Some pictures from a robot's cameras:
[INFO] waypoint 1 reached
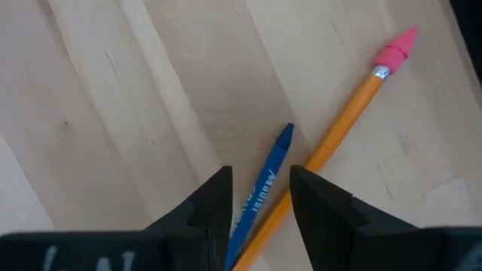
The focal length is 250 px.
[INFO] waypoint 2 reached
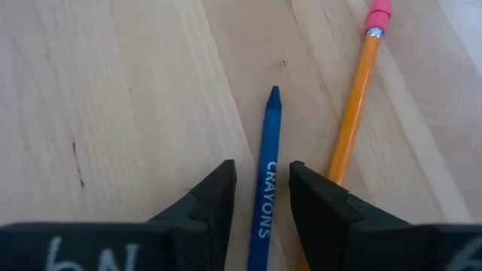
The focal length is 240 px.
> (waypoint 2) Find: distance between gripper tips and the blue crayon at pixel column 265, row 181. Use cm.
That's about 0.3 centimeters.
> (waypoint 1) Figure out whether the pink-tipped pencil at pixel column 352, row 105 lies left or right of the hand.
Hmm, right.
